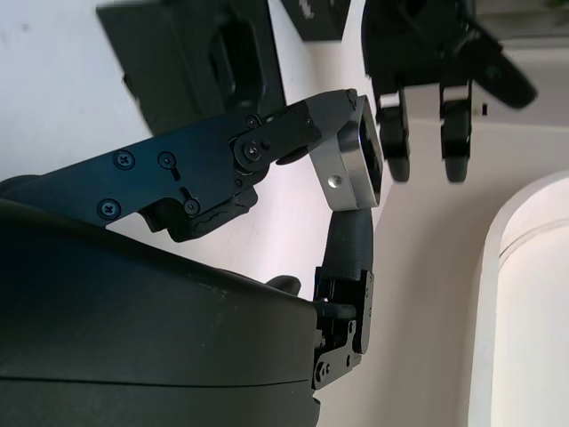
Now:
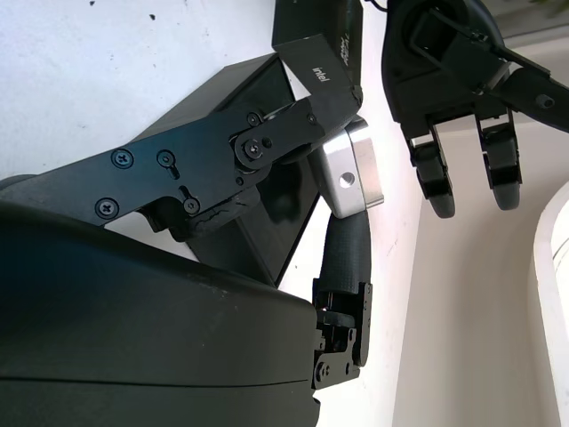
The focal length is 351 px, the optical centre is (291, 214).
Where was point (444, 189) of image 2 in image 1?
[401, 153]
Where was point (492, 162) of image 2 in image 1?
[446, 133]
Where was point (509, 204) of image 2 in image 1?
[457, 176]
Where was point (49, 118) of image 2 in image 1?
out of view
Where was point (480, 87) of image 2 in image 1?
[442, 48]
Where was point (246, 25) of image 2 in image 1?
out of view
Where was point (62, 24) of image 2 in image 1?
out of view
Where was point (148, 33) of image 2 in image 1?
out of view
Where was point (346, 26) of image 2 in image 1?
out of view
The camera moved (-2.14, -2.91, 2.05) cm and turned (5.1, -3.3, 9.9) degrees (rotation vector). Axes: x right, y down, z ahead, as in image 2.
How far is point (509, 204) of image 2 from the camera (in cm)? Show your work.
Same point in image 1: (457, 176)
Lens distortion: small
Without the rotation = (457, 176) rotated by (-5.1, 3.3, -9.9) degrees = (474, 176)
Disparity in x = 474 - 509 = -35 px
Pixels from centre = 474 - 291 = 183 px
Depth = (focal length * move right - pixels from centre * move ahead) / disparity = (351 * (-2.14) - 183 * 2.05) / (-35) = (-751.14 - 375.15) / (-35) = -1126.29 / (-35) = 32.2 cm
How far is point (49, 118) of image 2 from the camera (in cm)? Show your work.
Same point in image 1: out of view, so can't triangulate
Estimated depth: about 11.9 cm
